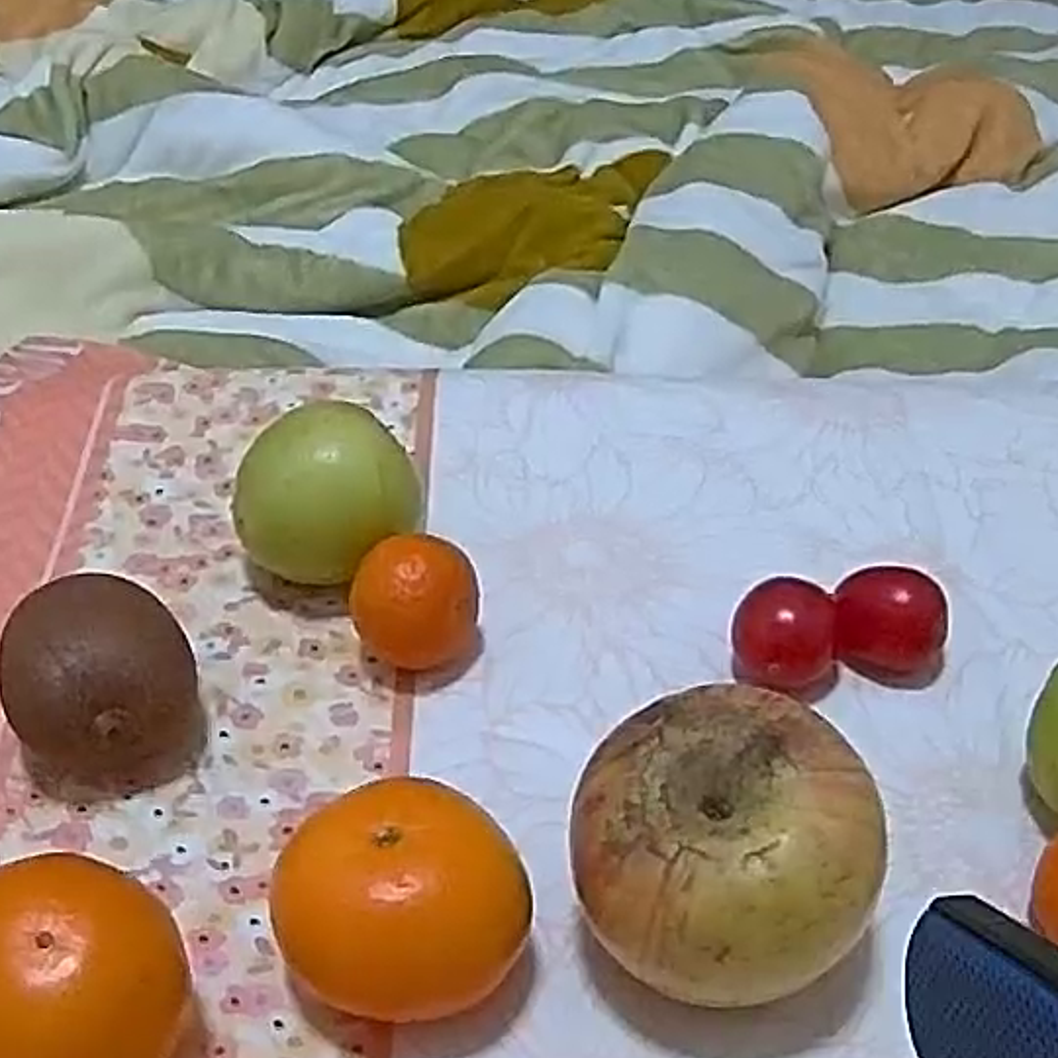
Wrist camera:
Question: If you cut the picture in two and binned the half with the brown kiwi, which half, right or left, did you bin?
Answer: Left.

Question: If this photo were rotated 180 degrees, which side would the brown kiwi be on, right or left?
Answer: Right.

